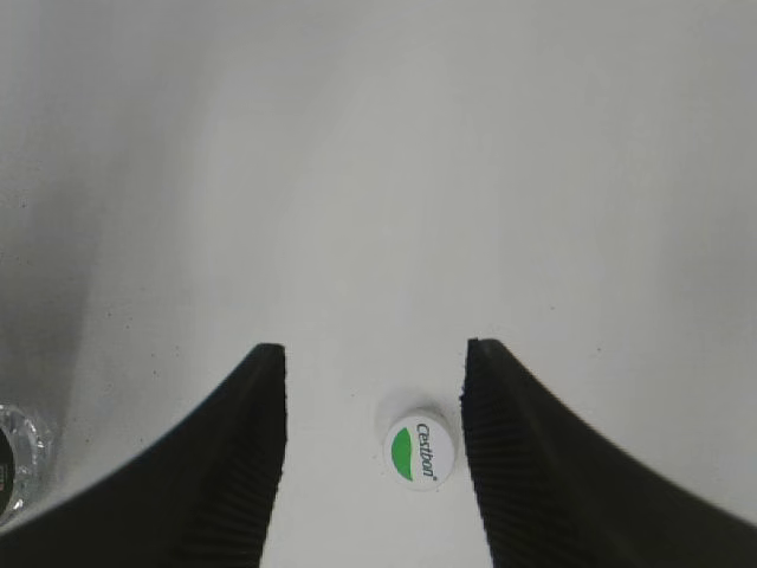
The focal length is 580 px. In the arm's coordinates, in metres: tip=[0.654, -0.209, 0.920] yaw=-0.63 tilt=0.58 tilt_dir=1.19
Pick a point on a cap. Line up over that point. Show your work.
Cap: pixel (419, 451)
Spot straight below the gripper: (420, 358)
Gap right in the image ≈ 0.000 m
Gap up in the image ≈ -0.039 m
Image right, in the arm's axes = (cos(yaw), sin(yaw)) = (cos(-0.63), sin(-0.63)) = (0.808, -0.589)
Image up, in the arm's axes = (-sin(yaw), cos(yaw)) = (0.589, 0.808)
Move = gap right · image right + gap up · image up = 0.000 · (0.808, -0.589) + (-0.039) · (0.589, 0.808) = (-0.023, -0.032) m
New position = tip + move = (0.654, -0.209) + (-0.023, -0.032) = (0.631, -0.241) m
Distance to move = √((-0.023)² + (-0.032)²) = 0.039 m
Lined up already (within 0.02 m)? 0.039 ≥ 0.02, so no
